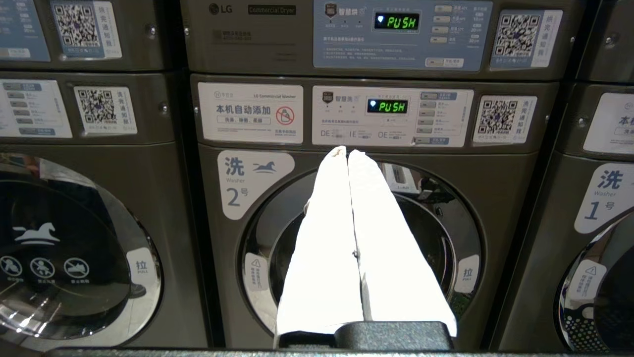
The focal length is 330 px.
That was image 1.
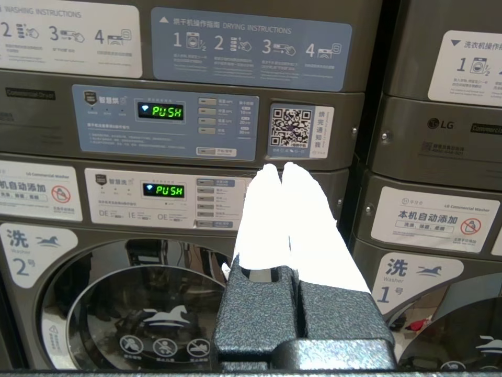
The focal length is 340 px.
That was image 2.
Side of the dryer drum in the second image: left.
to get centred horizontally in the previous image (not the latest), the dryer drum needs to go left.
